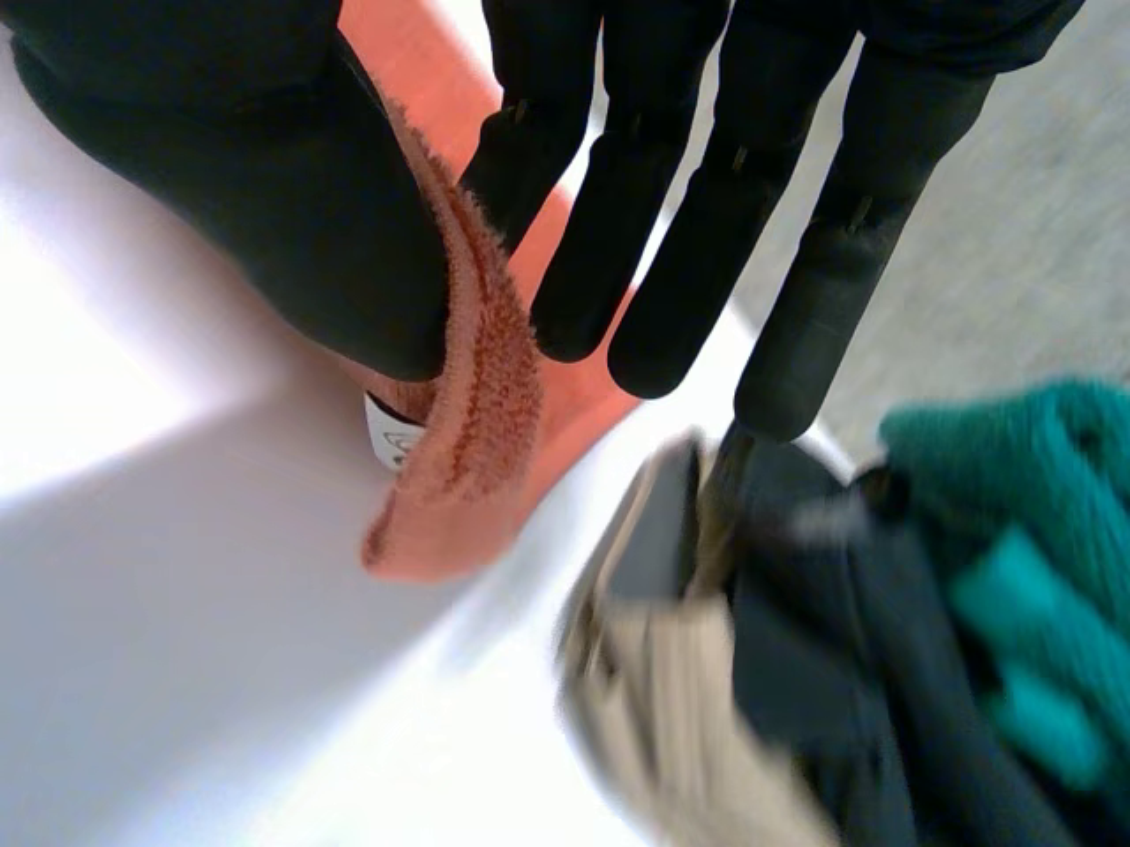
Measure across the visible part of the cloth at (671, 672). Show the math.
Physical span ≈ 5.4 cm
Opposite edges: (571, 708), (731, 652)
Span in pixels = √((731 - 571)² + (708 - 652)²) = 170 px
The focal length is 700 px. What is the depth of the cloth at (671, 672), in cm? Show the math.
Depth = focal length × physical span / span in pixels = 700 × 5.4 / 170 = 22.2 cm
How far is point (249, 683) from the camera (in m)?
0.17
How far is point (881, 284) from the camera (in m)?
0.57
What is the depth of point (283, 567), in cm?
18.9
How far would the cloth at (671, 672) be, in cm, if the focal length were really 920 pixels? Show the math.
Depth = focal length × physical span / span in pixels = 920 × 5.4 / 170 = 29.2 cm
